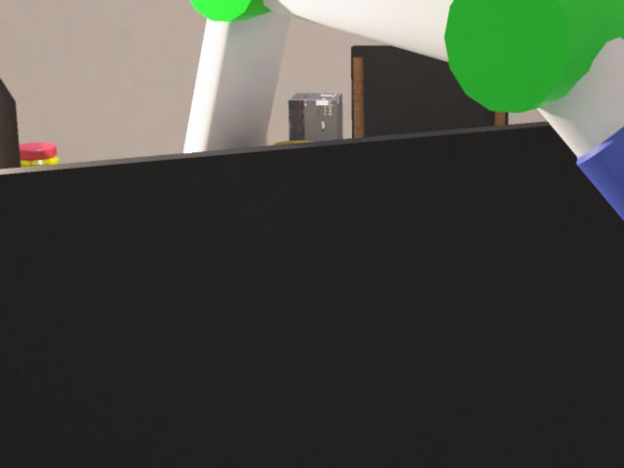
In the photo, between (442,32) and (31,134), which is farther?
(31,134)

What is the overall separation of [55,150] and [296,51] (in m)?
3.196

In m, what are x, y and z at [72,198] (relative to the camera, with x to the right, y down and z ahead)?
(-0.177, -0.026, 0.947)

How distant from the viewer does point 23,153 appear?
176.3 centimetres

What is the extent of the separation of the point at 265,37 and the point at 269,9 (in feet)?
0.088

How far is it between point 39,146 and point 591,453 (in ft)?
3.081

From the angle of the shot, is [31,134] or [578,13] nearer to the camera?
[578,13]

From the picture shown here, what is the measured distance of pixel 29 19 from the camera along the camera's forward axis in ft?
16.859

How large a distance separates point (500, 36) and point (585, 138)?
79 millimetres

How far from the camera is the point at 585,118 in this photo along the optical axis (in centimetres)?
74.9

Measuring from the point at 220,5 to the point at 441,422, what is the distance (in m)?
0.402

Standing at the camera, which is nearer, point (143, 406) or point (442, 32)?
point (442, 32)

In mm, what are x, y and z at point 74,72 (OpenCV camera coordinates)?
(-952, -647, 5150)

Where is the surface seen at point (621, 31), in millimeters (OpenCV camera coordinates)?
(182, -119, 757)

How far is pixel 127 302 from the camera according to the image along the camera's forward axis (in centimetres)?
98.0

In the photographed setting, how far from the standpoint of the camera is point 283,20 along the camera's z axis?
1.009 meters

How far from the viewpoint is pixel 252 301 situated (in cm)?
101.7

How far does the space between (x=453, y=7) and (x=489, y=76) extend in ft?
0.154

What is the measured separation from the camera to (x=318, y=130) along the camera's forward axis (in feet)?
6.048

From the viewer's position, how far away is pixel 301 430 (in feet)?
3.474

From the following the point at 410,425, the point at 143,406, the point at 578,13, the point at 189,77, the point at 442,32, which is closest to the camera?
the point at 578,13

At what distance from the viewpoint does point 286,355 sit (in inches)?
40.87

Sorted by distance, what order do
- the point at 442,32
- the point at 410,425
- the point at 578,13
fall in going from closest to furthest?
the point at 578,13
the point at 442,32
the point at 410,425
